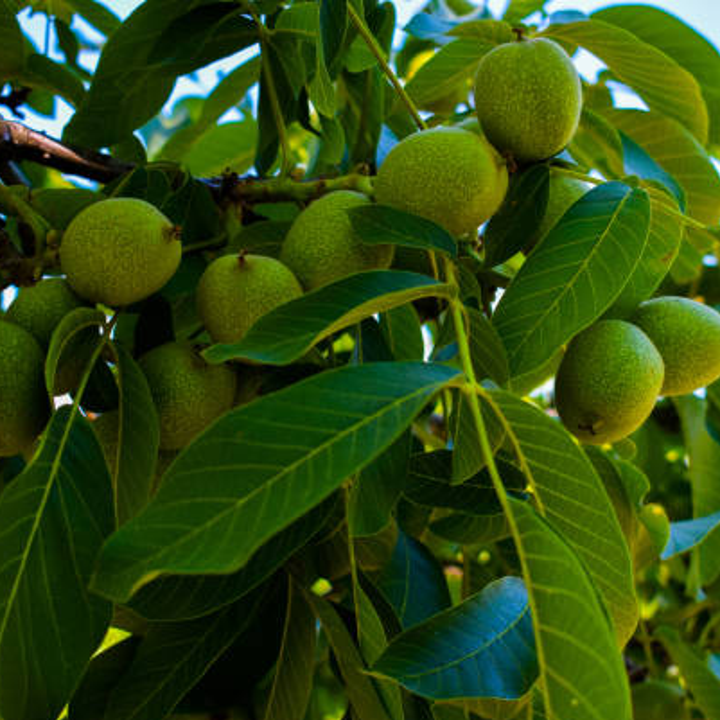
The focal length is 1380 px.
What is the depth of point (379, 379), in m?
0.432
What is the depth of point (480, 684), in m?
0.425
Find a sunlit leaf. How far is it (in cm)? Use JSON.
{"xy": [263, 471], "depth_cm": 40.1}
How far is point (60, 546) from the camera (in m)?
0.441
